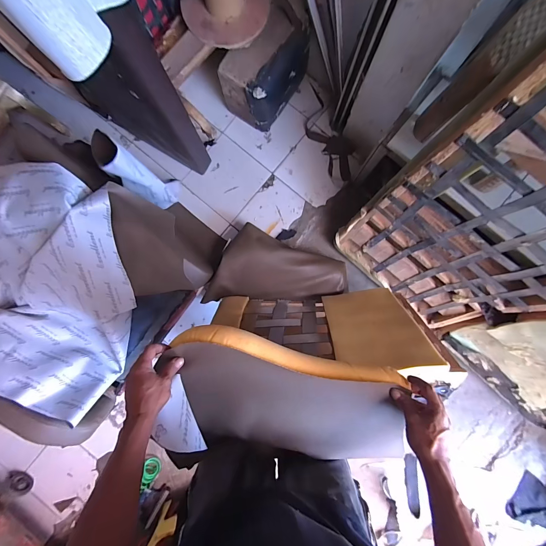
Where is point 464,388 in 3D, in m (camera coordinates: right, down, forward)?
(0.838, 0.507, 1.238)

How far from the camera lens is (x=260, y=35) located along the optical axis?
0.961m

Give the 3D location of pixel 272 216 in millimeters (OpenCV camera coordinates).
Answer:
(-3, -252, 1258)

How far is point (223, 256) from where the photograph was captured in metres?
1.127

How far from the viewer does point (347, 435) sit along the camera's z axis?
0.579 m

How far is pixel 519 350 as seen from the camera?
975 millimetres

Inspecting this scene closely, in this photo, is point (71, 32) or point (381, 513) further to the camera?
point (381, 513)

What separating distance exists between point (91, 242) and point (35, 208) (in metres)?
0.159

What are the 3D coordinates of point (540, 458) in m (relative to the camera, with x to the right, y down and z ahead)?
(1.280, 0.889, 1.352)

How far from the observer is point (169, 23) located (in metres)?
0.978

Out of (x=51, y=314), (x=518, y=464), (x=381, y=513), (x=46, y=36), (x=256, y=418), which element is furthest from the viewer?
(x=518, y=464)

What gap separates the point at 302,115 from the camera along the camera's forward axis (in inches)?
48.93

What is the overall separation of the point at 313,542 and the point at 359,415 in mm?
287

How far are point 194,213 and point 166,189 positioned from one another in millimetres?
179

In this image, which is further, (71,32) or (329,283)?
(329,283)

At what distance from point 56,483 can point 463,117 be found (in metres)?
1.932

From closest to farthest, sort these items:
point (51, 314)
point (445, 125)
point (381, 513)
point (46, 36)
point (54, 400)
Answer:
point (46, 36)
point (445, 125)
point (54, 400)
point (51, 314)
point (381, 513)

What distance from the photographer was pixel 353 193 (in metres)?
1.241

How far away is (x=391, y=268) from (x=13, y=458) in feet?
5.880

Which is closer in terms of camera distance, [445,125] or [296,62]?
[445,125]

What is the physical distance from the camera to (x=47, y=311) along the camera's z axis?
976 mm

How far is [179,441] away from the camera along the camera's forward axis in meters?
0.516

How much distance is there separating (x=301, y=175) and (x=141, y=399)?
1.085m
